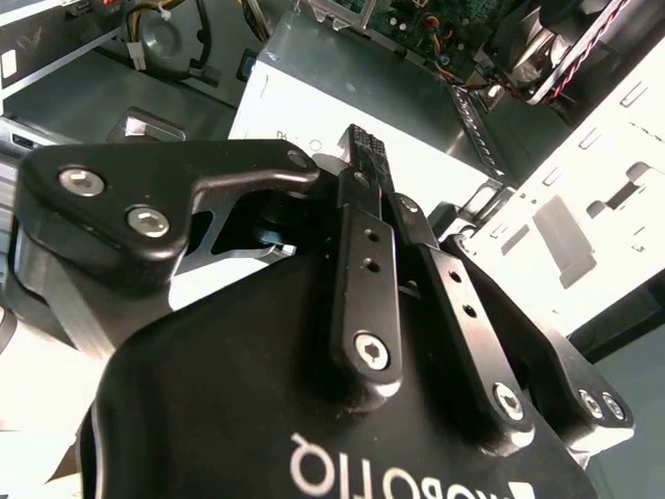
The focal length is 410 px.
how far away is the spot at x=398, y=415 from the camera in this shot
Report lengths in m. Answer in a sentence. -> The spot at x=398, y=415 sits 0.072 m from the camera.
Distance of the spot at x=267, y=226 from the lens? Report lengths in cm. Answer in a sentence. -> The range from the camera to the spot at x=267, y=226 is 11.7 cm.
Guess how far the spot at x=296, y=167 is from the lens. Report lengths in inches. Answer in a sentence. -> In this image, the depth of the spot at x=296, y=167 is roughly 4.6 in.
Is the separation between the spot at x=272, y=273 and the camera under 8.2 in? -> yes
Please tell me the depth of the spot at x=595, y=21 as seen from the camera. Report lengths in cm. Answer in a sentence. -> From the viewpoint of this photo, the spot at x=595, y=21 is 16.3 cm away.
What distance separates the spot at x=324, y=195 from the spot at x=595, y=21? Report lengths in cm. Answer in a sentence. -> The Euclidean distance from the spot at x=324, y=195 to the spot at x=595, y=21 measures 13.7 cm.
